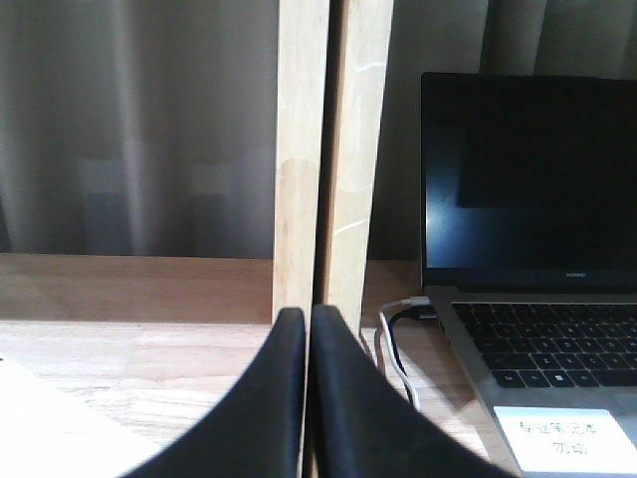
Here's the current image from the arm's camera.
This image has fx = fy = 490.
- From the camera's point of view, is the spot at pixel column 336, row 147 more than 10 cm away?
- yes
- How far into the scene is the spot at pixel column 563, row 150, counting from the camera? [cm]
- 47.5 cm
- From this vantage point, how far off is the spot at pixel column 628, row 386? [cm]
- 35.3 cm
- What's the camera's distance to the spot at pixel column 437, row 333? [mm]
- 415 mm
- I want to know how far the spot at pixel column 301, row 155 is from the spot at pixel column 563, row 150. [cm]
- 37.6 cm
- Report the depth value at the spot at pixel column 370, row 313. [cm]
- 44.1 cm
